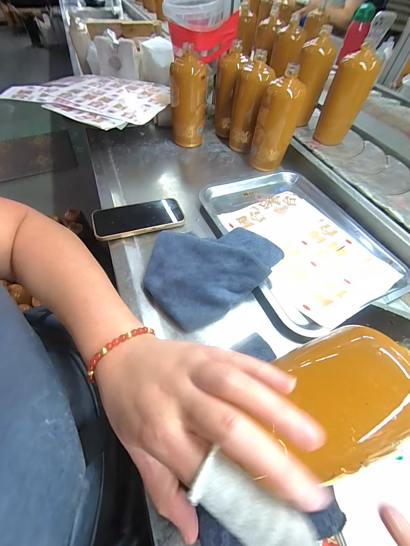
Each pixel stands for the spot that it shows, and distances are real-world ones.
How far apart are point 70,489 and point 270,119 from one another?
0.619 m

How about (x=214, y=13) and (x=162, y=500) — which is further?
(x=214, y=13)

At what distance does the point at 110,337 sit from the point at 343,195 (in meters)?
0.511

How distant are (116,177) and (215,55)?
1.372 feet

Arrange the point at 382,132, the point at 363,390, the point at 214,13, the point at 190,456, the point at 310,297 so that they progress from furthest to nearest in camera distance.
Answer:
the point at 382,132 → the point at 214,13 → the point at 310,297 → the point at 363,390 → the point at 190,456

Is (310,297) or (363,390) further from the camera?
(310,297)

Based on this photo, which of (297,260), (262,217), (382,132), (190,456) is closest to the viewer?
(190,456)

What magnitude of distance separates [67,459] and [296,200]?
53.8 centimetres

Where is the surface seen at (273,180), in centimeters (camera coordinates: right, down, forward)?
(15.8, -21.5, 52.3)

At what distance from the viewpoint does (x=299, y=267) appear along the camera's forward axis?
38.5 cm

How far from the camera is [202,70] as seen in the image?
19.35 inches

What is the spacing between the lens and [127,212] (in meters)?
0.423

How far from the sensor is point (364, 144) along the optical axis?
0.604m

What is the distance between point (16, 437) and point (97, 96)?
0.699 m

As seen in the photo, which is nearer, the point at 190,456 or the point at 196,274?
the point at 190,456

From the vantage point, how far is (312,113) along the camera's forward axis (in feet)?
2.185

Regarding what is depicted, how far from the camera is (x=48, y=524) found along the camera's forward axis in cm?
13.8

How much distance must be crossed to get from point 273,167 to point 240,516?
607 millimetres

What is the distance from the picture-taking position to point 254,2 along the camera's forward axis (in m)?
1.094

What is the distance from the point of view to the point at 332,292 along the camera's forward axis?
0.357m

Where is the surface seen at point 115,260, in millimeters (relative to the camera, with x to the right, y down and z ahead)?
(-147, -20, 369)

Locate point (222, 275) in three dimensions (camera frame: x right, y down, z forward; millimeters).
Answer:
(24, 4, 310)

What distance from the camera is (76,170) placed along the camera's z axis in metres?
1.732
